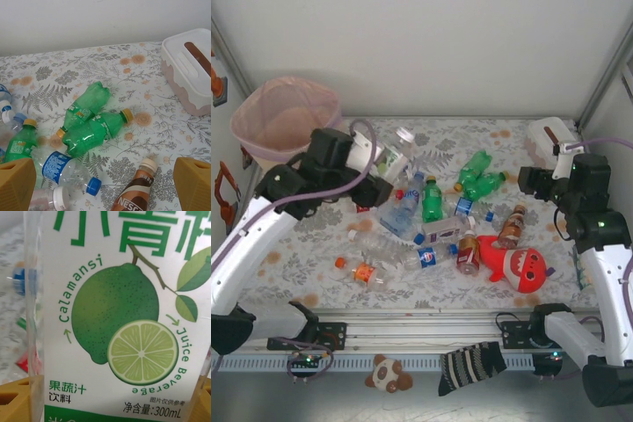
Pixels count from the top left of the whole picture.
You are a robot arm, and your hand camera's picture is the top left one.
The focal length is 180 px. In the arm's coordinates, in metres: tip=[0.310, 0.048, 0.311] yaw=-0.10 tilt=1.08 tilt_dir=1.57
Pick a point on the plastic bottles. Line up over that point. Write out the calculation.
Plastic bottles: pixel (89, 129)
Going straight down, the gripper lands at: (131, 207)
Error right in the image: about -0.075 m
Error up in the image: about 0.144 m
Image right, in the arm's axes = (cos(yaw), sin(yaw)) = (cos(-0.10), sin(-0.10)) = (0.995, -0.100)
Image up, in the arm's axes = (-sin(yaw), cos(yaw)) = (0.100, 0.995)
Move = error right * image right + error up * image up = -0.075 * (0.995, -0.100) + 0.144 * (0.100, 0.995) = (-0.060, 0.151) m
New position = tip + move = (0.310, 0.048) + (-0.060, 0.151) = (0.250, 0.199) m
Distance to move = sqrt((-0.060)^2 + 0.151^2) = 0.162 m
Already lined up (within 0.02 m)? 0.162 >= 0.02, so no
